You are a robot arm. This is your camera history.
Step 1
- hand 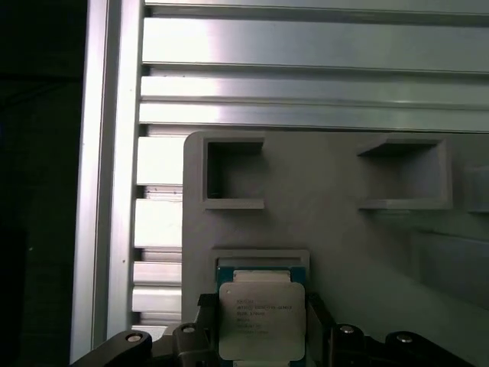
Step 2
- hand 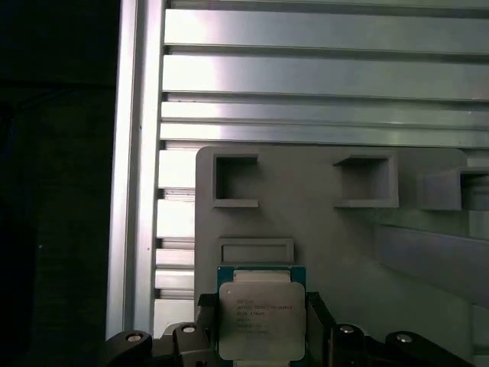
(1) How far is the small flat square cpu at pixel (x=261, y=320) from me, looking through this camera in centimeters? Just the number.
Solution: 14.5
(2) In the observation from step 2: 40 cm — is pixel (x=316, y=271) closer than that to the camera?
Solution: Yes.
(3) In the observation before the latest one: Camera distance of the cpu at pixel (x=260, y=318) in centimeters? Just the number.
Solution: 14.8
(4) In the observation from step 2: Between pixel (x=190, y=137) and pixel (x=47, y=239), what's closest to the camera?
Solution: pixel (x=190, y=137)
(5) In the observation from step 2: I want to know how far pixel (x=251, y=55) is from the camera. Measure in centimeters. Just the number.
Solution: 25.4
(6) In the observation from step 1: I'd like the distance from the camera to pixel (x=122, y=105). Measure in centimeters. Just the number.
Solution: 19.7
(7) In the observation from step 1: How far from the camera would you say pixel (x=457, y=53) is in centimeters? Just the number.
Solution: 19.9
